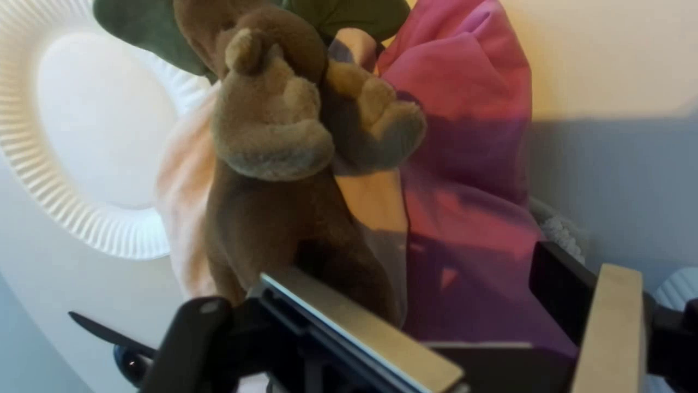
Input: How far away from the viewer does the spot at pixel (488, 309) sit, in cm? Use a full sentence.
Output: The spot at pixel (488, 309) is at a depth of 19.5 centimetres.
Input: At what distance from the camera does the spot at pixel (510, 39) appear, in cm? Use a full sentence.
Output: The distance from the camera to the spot at pixel (510, 39) is 19.1 centimetres.
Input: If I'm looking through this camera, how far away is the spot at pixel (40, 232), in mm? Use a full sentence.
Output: The camera is separated from the spot at pixel (40, 232) by 410 millimetres.
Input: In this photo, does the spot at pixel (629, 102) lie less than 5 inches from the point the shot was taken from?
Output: nope
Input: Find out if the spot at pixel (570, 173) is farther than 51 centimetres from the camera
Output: nope
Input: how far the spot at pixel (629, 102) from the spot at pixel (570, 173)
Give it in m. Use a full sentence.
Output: The distance separating the spot at pixel (629, 102) and the spot at pixel (570, 173) is roughly 0.045 metres.
